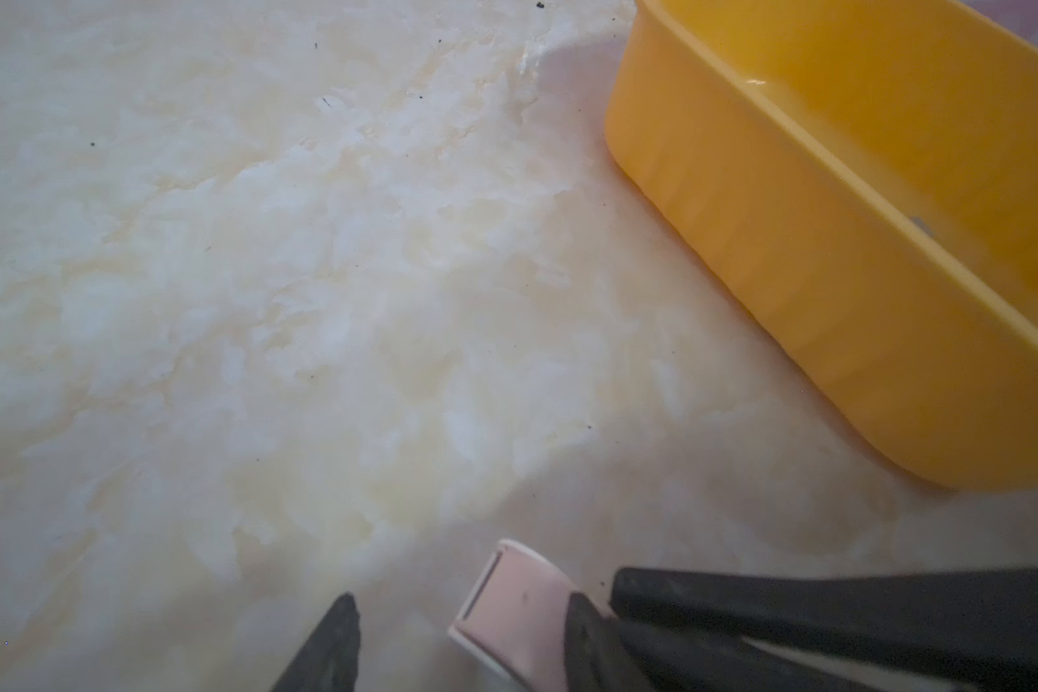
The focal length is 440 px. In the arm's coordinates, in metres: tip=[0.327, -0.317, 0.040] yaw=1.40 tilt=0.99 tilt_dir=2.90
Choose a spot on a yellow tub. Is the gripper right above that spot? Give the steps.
Yellow tub: at (862, 148)
Spot straight below the gripper: (441, 624)
Error right in the picture ≈ 0.234 m
Error up in the picture ≈ 0.215 m
Picture right, in the arm's axes = (cos(yaw), sin(yaw)) = (cos(1.40), sin(1.40)) = (0.170, 0.985)
Picture up, in the arm's axes = (-sin(yaw), cos(yaw)) = (-0.985, 0.170)
Move = error right * picture right + error up * picture up = 0.234 * (0.170, 0.985) + 0.215 * (-0.985, 0.170) = (-0.172, 0.267) m
Goal = tip + move = (0.327, -0.317) + (-0.172, 0.267) = (0.155, -0.050) m
Distance to move = sqrt((-0.172)^2 + 0.267^2) = 0.318 m
Lined up (within 0.02 m)? 0.318 >= 0.02, so no
